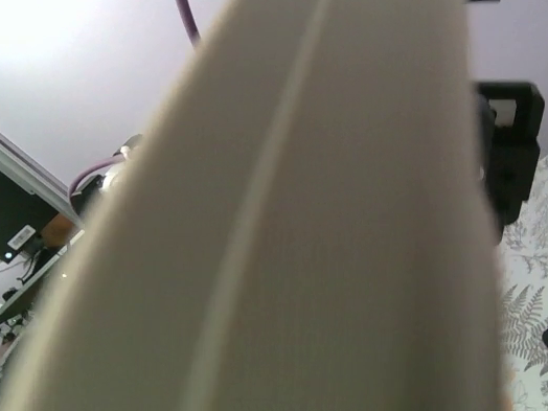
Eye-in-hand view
Question: In this image, is the spot at (x=20, y=245) over 30 inches away from the camera? Yes or no?
Answer: Yes

Question: which one is more distant the spot at (x=516, y=400) or the spot at (x=82, y=40)
Answer: The spot at (x=82, y=40)

Question: Does the spot at (x=540, y=167) or the spot at (x=26, y=291) sit farther from the camera?
Answer: The spot at (x=26, y=291)

Question: Estimate the real-world distance between the spot at (x=516, y=400) and the spot at (x=26, y=291).
Answer: 44.4 inches

